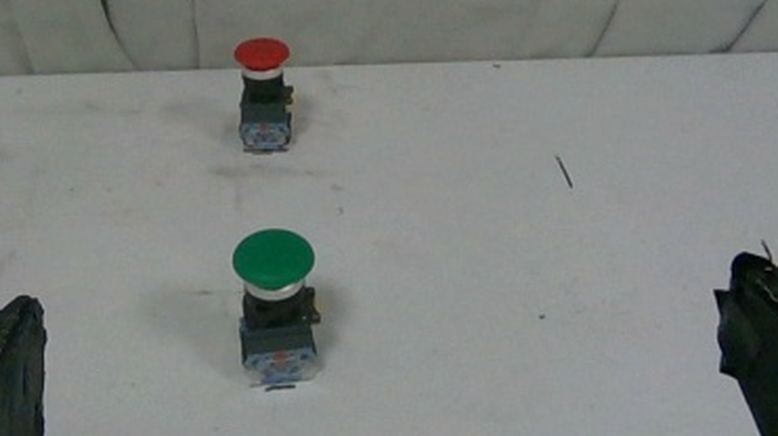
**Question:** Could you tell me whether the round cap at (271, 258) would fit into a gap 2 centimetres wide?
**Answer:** no

